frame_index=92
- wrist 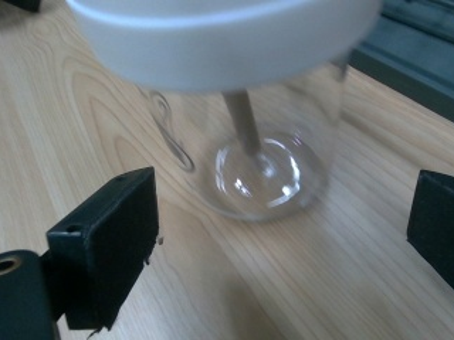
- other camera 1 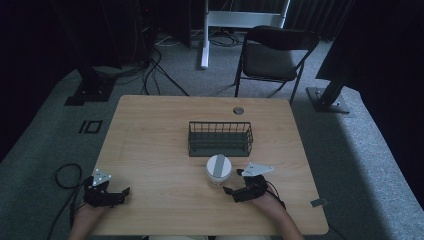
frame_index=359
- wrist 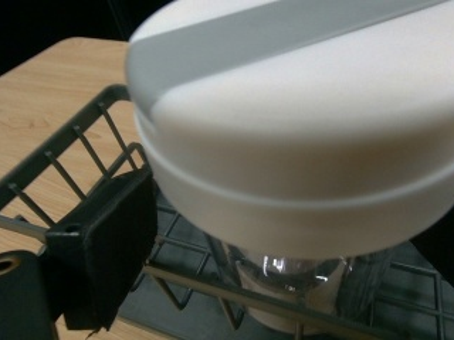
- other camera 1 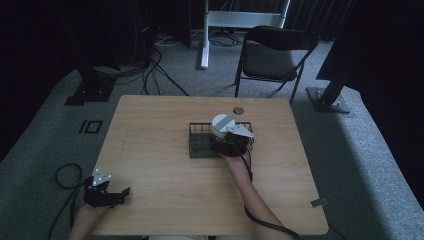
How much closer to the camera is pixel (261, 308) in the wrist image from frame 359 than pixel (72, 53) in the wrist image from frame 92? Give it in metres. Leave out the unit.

0.164

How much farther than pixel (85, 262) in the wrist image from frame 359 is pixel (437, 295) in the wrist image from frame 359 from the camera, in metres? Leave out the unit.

0.083

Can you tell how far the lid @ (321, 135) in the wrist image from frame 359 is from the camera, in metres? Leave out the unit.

0.044

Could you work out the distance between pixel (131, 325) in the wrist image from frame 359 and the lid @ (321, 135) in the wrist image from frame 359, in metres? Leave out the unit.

0.182

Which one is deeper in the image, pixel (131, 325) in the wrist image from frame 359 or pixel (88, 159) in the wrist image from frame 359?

pixel (88, 159) in the wrist image from frame 359

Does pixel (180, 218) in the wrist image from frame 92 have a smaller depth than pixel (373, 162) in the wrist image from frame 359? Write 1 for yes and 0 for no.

0

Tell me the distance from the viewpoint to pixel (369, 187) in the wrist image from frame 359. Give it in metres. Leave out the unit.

0.048

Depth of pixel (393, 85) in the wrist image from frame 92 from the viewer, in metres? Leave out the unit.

0.169

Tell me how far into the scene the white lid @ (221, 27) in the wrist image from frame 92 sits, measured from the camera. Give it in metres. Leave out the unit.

0.057

